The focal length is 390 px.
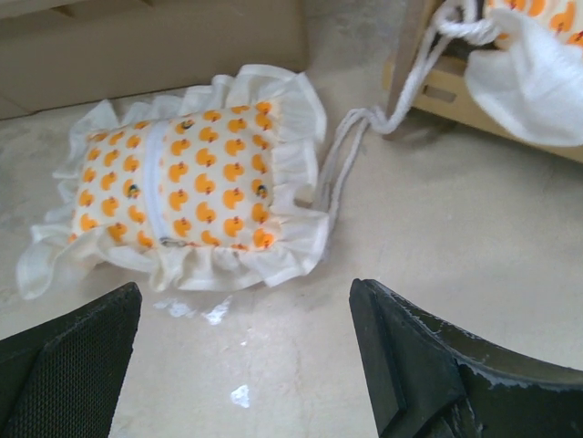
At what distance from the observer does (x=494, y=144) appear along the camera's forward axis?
13.13 inches

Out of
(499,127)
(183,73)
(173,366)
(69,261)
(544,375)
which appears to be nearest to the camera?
(544,375)

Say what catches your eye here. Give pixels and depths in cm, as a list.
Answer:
- pillow [181, 182]: 30.1 cm

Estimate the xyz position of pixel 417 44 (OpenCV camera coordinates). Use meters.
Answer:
(0.075, -0.104, 0.237)

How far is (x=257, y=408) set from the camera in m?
0.313

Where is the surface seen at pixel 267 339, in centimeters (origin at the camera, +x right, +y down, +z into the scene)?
(-2.0, 10.1, 32.5)

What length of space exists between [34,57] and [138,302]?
0.295 meters

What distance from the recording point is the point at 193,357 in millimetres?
330

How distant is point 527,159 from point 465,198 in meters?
0.059

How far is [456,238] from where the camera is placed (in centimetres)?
32.0

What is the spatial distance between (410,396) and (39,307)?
1.273 feet

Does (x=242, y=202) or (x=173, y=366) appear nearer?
(x=242, y=202)

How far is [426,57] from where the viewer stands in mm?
246

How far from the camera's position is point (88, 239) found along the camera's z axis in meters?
0.305

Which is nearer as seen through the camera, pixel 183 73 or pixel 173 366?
pixel 173 366

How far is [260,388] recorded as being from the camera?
0.316 meters

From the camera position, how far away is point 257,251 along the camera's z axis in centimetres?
29.6

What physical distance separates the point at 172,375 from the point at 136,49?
0.277 metres
